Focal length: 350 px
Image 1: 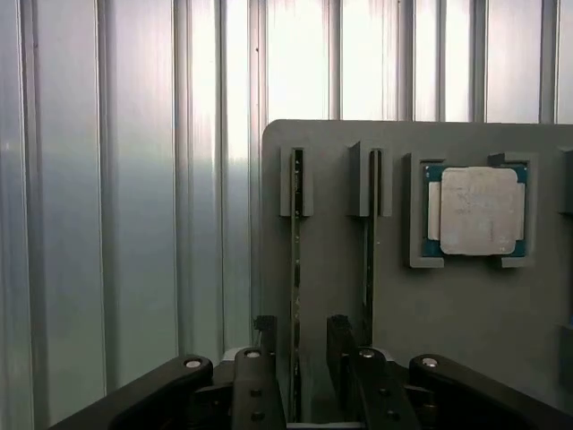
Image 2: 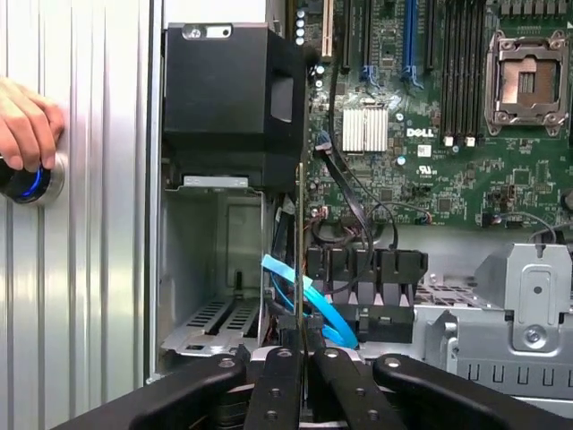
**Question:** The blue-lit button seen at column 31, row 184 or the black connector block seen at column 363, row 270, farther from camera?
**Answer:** The farther one is the blue-lit button.

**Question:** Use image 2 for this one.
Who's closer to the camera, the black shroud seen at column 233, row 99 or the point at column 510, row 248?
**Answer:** It looks like the black shroud seen at column 233, row 99 is nearer.

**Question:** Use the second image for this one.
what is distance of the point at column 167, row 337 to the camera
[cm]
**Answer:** Close to 26.7cm.

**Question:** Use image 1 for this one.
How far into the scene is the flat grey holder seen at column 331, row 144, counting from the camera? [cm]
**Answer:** The flat grey holder seen at column 331, row 144 sits about 18.3cm away.

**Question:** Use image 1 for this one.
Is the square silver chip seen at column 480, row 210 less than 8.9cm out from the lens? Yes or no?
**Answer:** no

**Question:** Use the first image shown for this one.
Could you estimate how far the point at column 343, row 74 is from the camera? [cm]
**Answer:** Roughly 19.0cm from the viewpoint.

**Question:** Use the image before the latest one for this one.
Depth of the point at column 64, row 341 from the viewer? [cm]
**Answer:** Around 19.1cm.

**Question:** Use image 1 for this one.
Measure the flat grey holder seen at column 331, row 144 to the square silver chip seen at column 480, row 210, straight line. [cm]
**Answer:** The distance is about 8.1cm.

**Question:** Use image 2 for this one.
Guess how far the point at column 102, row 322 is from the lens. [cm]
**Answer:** Looks like 40.6cm.

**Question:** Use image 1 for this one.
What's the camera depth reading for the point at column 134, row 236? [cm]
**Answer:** That's 19.0cm.

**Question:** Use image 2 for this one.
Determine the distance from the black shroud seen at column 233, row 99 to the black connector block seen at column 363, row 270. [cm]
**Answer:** About 16.3cm apart.

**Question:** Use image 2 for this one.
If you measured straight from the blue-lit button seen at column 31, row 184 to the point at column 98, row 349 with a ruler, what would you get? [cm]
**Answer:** About 20.1cm apart.

